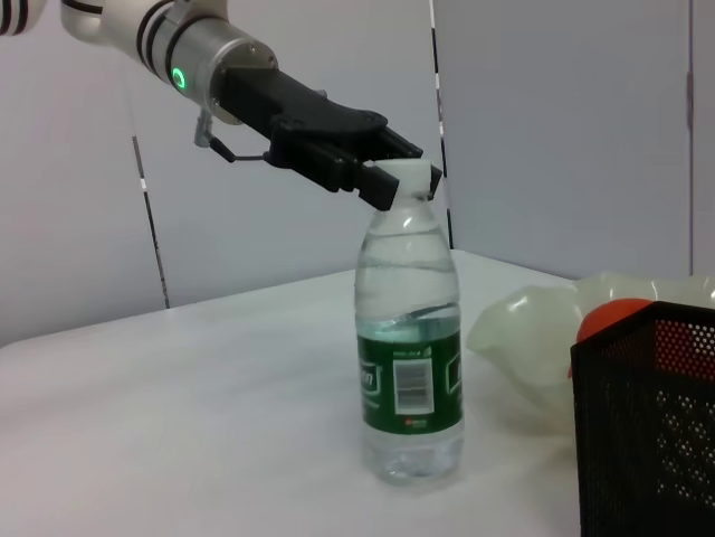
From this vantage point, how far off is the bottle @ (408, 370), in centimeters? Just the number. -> 37.3
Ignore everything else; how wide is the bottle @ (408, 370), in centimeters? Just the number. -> 5.8
